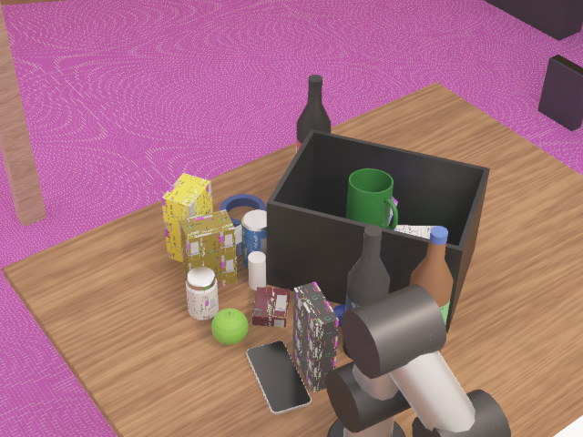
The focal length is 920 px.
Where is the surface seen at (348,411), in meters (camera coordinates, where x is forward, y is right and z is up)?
(1.445, 0.089, -0.304)

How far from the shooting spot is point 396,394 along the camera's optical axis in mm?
1434

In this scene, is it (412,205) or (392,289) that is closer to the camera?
(392,289)

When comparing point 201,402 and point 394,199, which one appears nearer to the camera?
point 201,402

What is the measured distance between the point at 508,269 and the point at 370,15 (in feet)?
8.296

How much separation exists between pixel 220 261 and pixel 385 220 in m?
0.340

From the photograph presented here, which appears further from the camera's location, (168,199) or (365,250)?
(168,199)

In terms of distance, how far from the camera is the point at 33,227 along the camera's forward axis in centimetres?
310.5

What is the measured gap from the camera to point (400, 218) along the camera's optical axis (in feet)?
6.550

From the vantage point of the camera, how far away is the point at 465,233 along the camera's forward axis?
5.563 ft

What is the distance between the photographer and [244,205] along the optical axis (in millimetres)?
2087

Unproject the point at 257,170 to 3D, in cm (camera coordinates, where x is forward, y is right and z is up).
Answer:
(218.8, -8.1, 11.4)

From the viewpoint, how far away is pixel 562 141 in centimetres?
351.0

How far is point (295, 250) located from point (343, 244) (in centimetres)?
10.9

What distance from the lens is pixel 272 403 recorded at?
165.9 cm

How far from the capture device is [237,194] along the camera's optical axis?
212.0cm

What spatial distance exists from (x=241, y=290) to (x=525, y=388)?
0.588m
